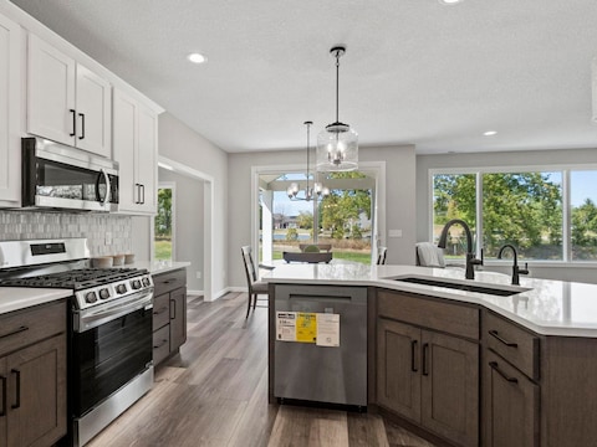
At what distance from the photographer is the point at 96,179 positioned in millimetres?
2467

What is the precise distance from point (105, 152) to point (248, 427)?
2108mm

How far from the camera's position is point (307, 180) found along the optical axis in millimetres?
6260

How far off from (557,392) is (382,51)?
8.17ft

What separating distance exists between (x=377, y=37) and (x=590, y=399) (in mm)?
2408

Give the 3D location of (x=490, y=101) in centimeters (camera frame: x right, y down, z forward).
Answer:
(209, -135, 429)

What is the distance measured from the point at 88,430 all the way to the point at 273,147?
5.08 meters

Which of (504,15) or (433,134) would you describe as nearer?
(504,15)

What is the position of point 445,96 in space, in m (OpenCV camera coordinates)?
(1.54, -1.35, 4.08)

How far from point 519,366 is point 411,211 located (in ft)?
16.4

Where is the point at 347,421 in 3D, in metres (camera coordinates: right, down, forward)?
(0.30, 1.24, 2.37)

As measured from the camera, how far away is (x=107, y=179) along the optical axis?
8.27 ft

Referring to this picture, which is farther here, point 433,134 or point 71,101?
point 433,134

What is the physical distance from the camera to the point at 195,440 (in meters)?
2.09

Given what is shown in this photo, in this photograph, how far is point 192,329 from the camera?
429 centimetres

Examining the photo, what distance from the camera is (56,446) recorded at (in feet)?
6.21

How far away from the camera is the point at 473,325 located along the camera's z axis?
1945 millimetres

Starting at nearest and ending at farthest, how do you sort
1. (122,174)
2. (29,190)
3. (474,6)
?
1. (29,190)
2. (474,6)
3. (122,174)

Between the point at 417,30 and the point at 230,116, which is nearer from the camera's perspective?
the point at 417,30

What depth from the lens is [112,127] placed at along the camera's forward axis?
269cm

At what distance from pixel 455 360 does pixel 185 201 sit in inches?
206

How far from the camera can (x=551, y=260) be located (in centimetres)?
711

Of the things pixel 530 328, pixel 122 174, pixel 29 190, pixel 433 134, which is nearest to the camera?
pixel 530 328
